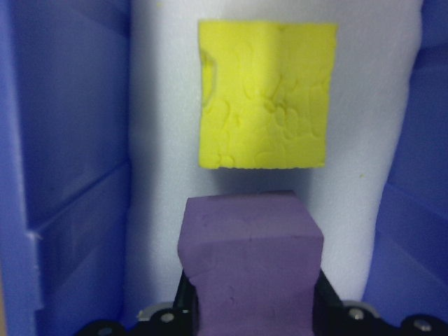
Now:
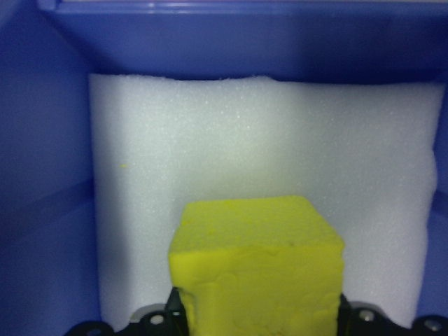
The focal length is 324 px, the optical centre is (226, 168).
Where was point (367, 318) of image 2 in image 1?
on the gripper
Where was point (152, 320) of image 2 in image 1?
on the gripper
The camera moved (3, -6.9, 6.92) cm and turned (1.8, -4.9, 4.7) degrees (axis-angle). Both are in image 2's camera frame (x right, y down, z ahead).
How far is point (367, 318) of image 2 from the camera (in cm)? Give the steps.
Match in image 1: it moves with the camera, so can't triangulate
Depth: about 11.9 cm
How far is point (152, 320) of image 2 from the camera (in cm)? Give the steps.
Match in image 1: it moves with the camera, so can't triangulate
Depth: about 11.9 cm
